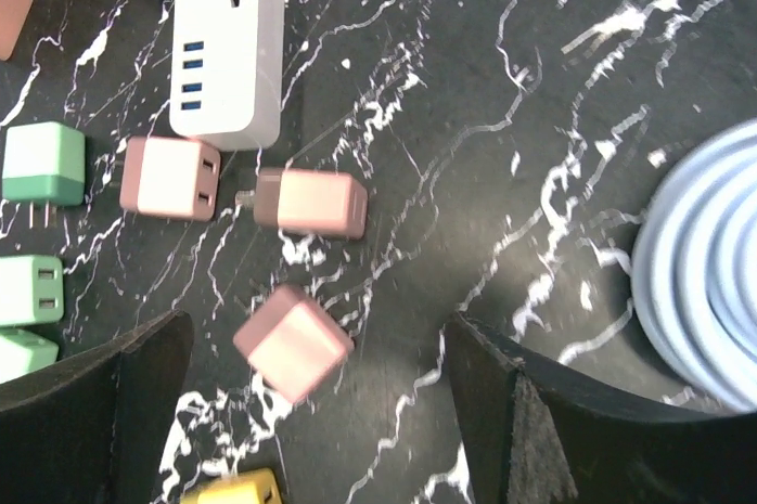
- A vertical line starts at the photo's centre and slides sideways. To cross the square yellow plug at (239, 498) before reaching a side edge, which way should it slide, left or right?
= left
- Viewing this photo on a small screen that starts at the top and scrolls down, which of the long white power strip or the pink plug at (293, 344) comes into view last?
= the pink plug
